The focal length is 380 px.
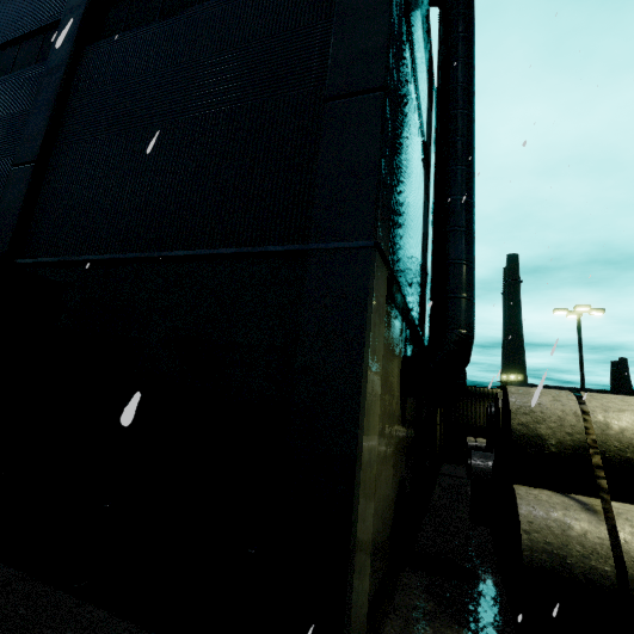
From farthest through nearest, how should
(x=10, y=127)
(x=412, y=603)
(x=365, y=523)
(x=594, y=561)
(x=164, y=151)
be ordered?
(x=10, y=127), (x=164, y=151), (x=412, y=603), (x=594, y=561), (x=365, y=523)

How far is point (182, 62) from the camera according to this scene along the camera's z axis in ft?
25.3

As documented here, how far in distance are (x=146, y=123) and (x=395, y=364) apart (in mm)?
7298

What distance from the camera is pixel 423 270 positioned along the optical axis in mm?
12992

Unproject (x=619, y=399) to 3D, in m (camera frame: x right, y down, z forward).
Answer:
(5.44, 1.47, 7.33)

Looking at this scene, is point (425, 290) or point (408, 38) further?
point (425, 290)

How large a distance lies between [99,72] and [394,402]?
10340mm

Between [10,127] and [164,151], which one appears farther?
[10,127]

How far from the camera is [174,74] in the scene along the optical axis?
25.2 ft

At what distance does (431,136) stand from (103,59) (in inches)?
425

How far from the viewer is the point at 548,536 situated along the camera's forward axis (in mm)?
5994

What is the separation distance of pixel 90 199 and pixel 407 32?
897cm

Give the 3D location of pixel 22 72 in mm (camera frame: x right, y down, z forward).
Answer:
(-8361, -6945, 10065)

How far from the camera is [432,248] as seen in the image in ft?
31.6

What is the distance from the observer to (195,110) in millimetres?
7217

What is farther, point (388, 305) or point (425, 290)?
point (425, 290)

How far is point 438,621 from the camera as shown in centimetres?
608

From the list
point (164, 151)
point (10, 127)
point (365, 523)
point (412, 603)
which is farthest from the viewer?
point (10, 127)

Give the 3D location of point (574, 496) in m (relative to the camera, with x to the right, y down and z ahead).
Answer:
(4.22, 2.93, 6.69)

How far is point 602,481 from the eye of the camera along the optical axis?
6317mm

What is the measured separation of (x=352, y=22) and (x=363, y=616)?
28.1ft

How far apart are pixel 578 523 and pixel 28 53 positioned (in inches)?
672

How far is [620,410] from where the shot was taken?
23.1 ft
